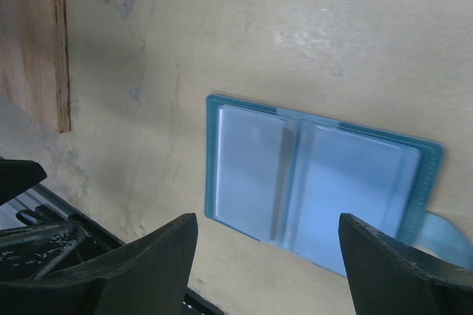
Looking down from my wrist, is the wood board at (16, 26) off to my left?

yes

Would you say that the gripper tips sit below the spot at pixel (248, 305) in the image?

no

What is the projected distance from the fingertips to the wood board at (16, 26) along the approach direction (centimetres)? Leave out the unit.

24.8

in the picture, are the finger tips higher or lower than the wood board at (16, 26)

lower

